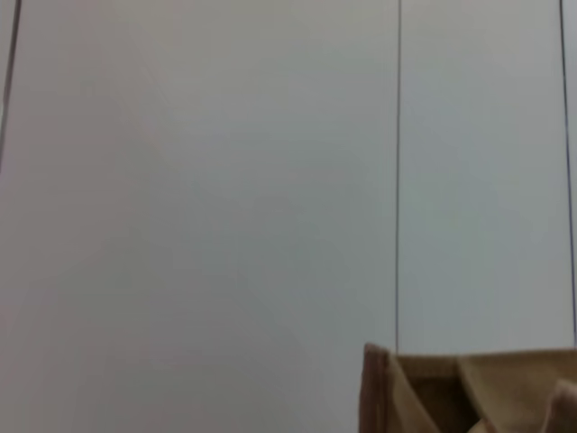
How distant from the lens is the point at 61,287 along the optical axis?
37.2 cm

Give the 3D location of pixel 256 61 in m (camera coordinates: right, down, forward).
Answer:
(-0.023, -0.137, 0.479)

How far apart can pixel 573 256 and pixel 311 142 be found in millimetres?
621

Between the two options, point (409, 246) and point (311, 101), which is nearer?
point (311, 101)

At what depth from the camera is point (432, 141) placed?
26.09 inches

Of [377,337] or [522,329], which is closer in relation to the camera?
[377,337]

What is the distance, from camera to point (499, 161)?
30.61 inches

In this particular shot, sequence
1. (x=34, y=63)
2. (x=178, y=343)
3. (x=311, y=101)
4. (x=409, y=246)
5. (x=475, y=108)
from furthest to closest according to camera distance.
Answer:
(x=475, y=108) > (x=409, y=246) > (x=311, y=101) > (x=178, y=343) > (x=34, y=63)

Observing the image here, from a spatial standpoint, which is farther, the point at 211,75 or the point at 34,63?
the point at 211,75

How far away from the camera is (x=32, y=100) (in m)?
0.358

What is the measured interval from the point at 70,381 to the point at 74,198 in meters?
0.125

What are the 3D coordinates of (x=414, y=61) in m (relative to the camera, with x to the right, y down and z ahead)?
(0.153, -0.183, 0.642)

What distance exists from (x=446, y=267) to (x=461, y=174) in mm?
124

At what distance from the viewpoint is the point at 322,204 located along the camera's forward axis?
20.82 inches

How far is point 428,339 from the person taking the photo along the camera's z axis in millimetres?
636

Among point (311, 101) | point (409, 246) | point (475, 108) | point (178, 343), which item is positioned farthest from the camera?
point (475, 108)

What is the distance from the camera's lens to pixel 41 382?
365mm

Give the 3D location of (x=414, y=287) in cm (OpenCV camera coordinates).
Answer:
(14.9, 7.8, 62.4)

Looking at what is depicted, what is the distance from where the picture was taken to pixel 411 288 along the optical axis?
620 mm

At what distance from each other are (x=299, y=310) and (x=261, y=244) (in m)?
0.077

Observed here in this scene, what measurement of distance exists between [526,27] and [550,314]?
1.457 feet

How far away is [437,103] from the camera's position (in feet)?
2.212

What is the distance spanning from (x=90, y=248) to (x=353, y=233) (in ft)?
0.885
